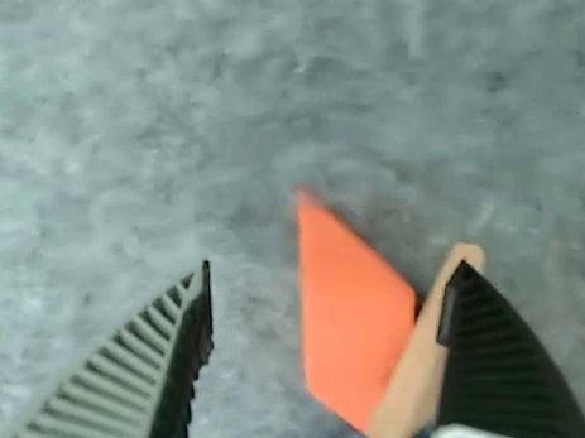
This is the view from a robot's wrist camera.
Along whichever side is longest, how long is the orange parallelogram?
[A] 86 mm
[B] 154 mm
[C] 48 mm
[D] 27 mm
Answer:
[C] 48 mm
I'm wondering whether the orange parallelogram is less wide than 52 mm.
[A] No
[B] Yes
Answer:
[B] Yes
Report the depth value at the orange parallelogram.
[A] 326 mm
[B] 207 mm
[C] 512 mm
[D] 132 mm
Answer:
[D] 132 mm
